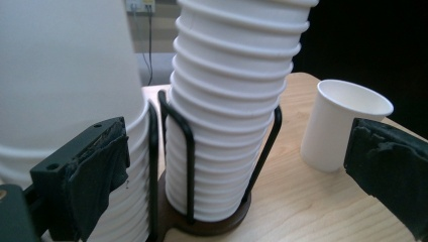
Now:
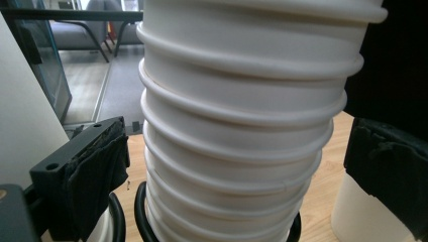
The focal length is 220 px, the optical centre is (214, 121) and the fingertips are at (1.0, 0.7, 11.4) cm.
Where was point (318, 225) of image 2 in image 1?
[290, 153]
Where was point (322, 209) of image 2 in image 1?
[293, 143]
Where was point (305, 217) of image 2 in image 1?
[280, 148]
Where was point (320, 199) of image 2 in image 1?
[292, 137]
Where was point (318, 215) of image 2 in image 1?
[290, 147]
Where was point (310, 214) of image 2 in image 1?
[284, 146]
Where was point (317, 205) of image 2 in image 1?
[289, 141]
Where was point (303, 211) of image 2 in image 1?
[278, 144]
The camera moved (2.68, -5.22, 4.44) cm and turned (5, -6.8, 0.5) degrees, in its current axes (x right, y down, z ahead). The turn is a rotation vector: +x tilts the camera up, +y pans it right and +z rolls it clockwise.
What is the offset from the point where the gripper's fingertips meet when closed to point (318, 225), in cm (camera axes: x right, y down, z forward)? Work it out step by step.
Match in image 1: (290, 153)
Lens distortion: small
With the camera's turn undone = (290, 153) rotated by (-5, 6.8, -0.5) degrees = (323, 174)
Parallax in y = 174 - 225 = -51 px
Pixels from centre = 174 - 121 = 53 px
Depth = (focal length * move down - pixels from centre * move ahead) / parallax = (220 * (-5.22) - 53 * 4.44) / (-51) = (-1148.4 - 235.32) / (-51) = -1383.72 / (-51) = 27.1 cm
Right of the camera: about 13.0 cm
Down from the camera: about 13.0 cm
Offset = (right, down, depth) - fingertips = (13.0, 13.0, 27.1) - (1.0, 0.7, 11.4) = (12.0, 12.3, 15.7) cm
Would the fingertips close on that exact spot? no
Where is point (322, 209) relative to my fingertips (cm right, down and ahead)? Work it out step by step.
Match in image 1: (293, 143)
Lens distortion: small
With the camera's turn undone = (293, 143) rotated by (-5, 6.8, -0.5) degrees = (326, 163)
Parallax in y = 163 - 209 = -46 px
Pixels from centre = 163 - 121 = 42 px
Depth = (focal length * move down - pixels from centre * move ahead) / parallax = (220 * (-5.22) - 42 * 4.44) / (-46) = (-1148.4 - 186.48) / (-46) = -1334.88 / (-46) = 29.0 cm
Right of the camera: about 14.5 cm
Down from the camera: about 11.8 cm
Offset = (right, down, depth) - fingertips = (14.5, 11.8, 29.0) - (1.0, 0.7, 11.4) = (13.5, 11.1, 17.6) cm
Would the fingertips close on that exact spot? no
